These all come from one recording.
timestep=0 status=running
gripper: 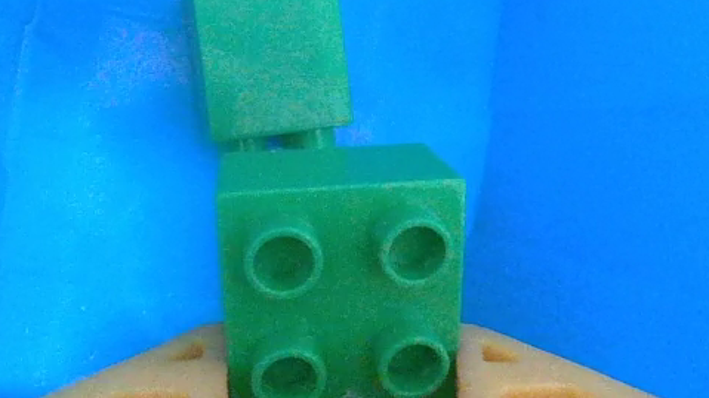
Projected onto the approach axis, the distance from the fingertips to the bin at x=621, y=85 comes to 2 inches.
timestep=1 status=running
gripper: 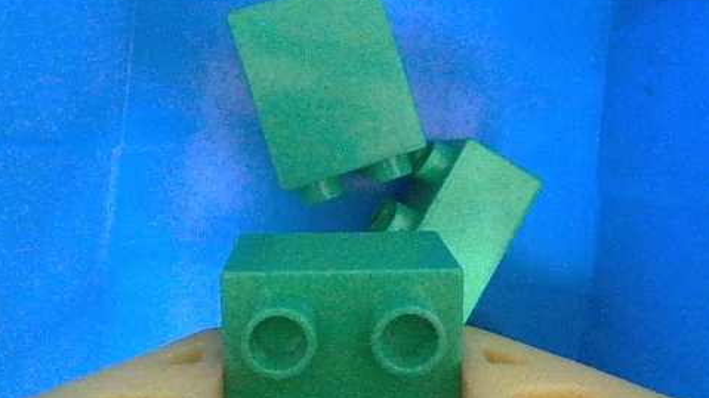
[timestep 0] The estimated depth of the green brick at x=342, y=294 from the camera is 3 inches.
